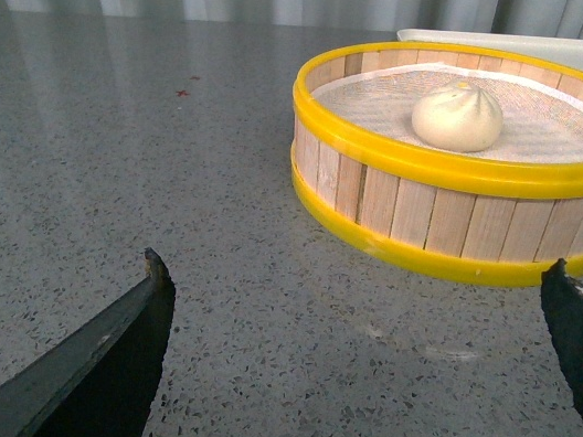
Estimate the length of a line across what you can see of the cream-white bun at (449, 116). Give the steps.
Real size ≈ 5.6 cm
Endpoints: (412, 116), (502, 116)
Apparent size = 502 − 412 = 90 px
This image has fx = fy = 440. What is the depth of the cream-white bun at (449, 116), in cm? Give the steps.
Distance = focal length × real size / apparent size = 440 × 5.6 / 90 = 27.4 cm
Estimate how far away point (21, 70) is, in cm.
46.3
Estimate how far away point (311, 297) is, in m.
0.204
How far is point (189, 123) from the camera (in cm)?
36.6
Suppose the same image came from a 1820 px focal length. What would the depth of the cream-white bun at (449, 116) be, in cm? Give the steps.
Distance = focal length × real size / apparent size = 1820 × 5.6 / 90 = 113.2 cm
